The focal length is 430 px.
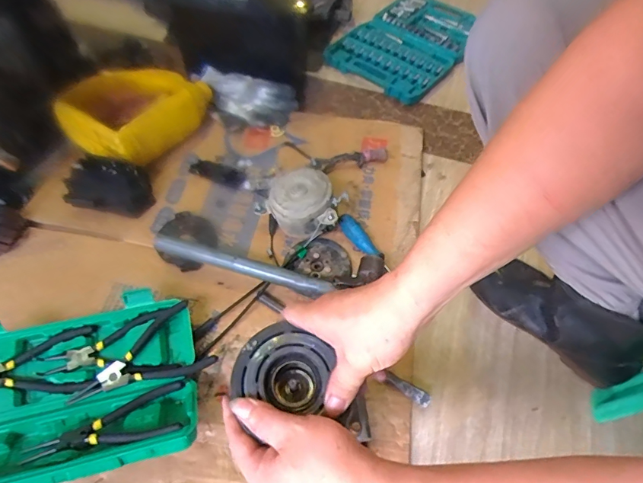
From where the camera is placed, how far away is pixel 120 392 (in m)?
0.517

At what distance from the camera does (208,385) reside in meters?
0.565

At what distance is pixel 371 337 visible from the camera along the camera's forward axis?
0.318 m

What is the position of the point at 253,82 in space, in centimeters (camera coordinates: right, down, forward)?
(-13.9, -32.1, 87.2)

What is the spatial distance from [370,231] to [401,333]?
42.2cm

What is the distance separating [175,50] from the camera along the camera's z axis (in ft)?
3.584

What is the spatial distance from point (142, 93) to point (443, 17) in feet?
2.674

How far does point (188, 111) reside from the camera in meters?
0.795

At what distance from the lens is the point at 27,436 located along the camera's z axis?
0.487 m

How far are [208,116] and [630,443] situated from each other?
0.847 metres

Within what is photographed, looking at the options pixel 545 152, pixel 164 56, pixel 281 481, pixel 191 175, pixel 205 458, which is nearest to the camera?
pixel 545 152

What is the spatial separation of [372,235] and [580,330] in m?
0.325

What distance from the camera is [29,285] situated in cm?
64.5

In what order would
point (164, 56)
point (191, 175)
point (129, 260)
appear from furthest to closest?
point (164, 56) > point (191, 175) > point (129, 260)

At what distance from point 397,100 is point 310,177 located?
0.409 meters

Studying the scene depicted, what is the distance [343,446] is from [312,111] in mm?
740

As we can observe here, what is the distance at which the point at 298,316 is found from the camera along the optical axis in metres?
0.365

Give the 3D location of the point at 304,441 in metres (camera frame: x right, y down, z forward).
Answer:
(-0.012, 0.143, 0.309)

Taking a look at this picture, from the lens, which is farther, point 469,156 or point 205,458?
point 469,156

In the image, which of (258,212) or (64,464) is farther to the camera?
(258,212)

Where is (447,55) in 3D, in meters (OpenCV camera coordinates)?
(0.307, -0.455, 1.053)

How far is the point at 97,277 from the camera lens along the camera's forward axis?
0.651 metres

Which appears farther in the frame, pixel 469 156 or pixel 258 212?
pixel 469 156
